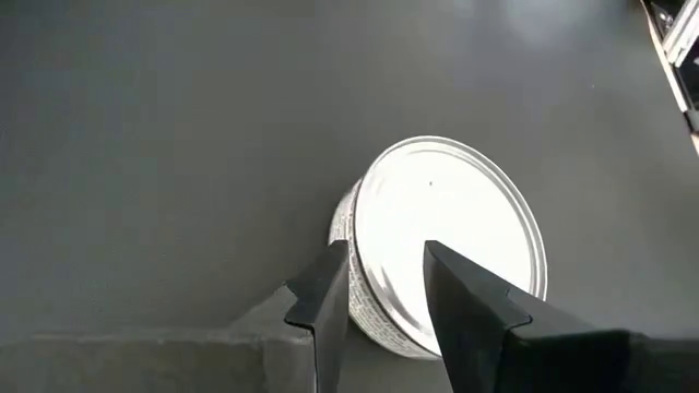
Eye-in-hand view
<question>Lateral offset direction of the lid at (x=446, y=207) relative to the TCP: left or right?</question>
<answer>Right</answer>
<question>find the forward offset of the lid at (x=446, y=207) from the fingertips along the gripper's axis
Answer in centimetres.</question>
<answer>3.3 centimetres</answer>
